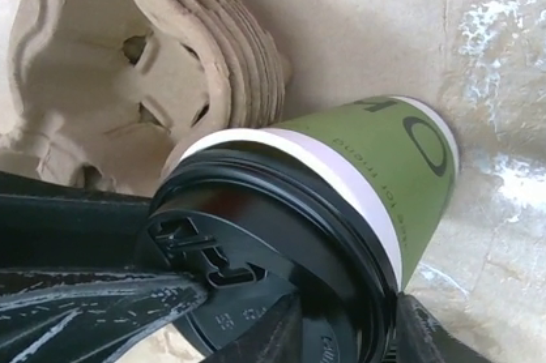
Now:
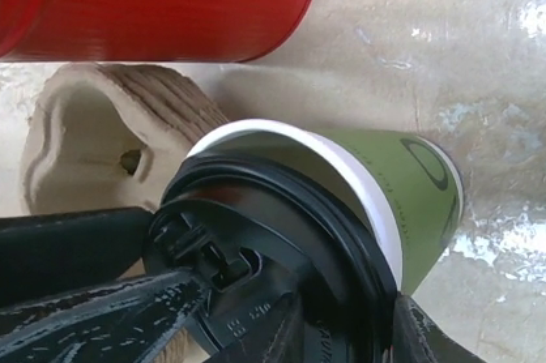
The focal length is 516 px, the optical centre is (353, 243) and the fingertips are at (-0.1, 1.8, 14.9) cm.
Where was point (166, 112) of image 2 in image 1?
out of view
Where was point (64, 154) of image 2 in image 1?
[61, 31]
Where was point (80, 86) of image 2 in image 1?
out of view
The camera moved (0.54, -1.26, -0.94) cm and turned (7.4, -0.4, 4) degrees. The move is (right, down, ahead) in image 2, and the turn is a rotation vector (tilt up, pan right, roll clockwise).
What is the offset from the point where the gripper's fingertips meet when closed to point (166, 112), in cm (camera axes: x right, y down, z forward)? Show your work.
Match in image 1: out of view, so can't triangulate
Estimated depth ≈ 20.9 cm
Right of the camera = (x - centre x) * depth / focal length = (166 - 353) * 20.9 / 516 = -7.6 cm
Down from the camera = (y - centre y) * depth / focal length = (112 - 243) * 20.9 / 516 = -5.3 cm
From the fingertips = (right, down, depth) - fingertips = (-7.6, -5.3, 20.9) - (-0.1, 1.8, 14.9) = (-7.5, -7.1, 6.0) cm
Between the fingers? no
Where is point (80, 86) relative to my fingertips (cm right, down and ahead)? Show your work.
Match in image 1: out of view, so can't triangulate
Estimated depth ≈ 21.5 cm
Right of the camera ≈ -11.6 cm
Down from the camera ≈ -6.6 cm
From the fingertips = (right, down, depth) - fingertips = (-11.6, -6.6, 21.5) - (-0.1, 1.8, 14.9) = (-11.5, -8.4, 6.6) cm
Between the fingers? no
